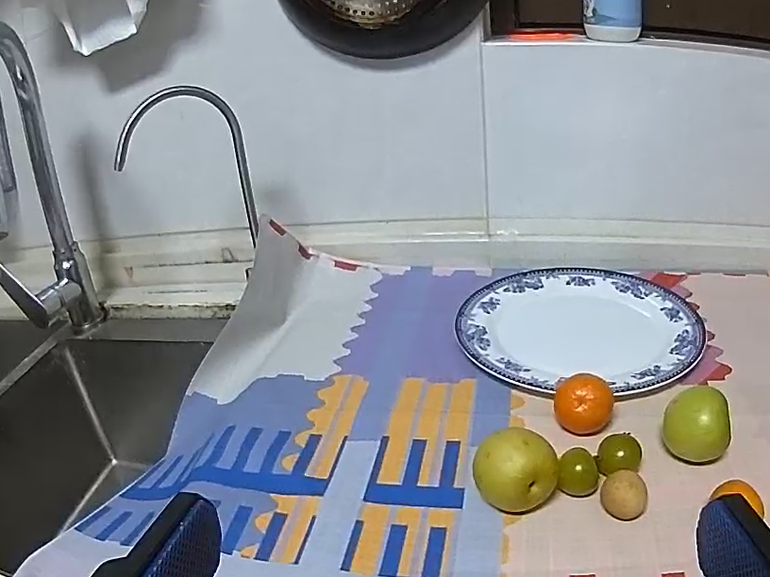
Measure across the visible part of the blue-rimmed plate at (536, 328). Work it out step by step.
True size ~ 21.7 cm
Edges: (456, 325), (704, 337)
Size in pixels = sqrt((704 - 456)**2 + (337 - 325)**2) = 248 px
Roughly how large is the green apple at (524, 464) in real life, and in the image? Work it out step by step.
True size ~ 4.8 cm
Edges: (478, 489), (554, 450)
Size in pixels = sqrt((554 - 478)**2 + (489 - 450)**2) = 85 px
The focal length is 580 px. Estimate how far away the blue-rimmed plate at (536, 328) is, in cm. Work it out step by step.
Depth = focal length * true size / size in pixels = 580 * 21.7 / 248 = 50.8 cm
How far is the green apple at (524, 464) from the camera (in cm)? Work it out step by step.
Depth = focal length * true size / size in pixels = 580 * 4.8 / 85 = 32.8 cm
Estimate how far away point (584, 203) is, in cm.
58.1
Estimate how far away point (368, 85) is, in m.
0.541
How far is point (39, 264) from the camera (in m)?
0.685
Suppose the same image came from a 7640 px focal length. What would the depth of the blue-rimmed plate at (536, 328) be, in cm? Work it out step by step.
Depth = focal length * true size / size in pixels = 7640 * 21.7 / 248 = 668.5 cm
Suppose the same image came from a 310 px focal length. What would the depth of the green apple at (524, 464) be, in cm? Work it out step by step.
Depth = focal length * true size / size in pixels = 310 * 4.8 / 85 = 17.5 cm
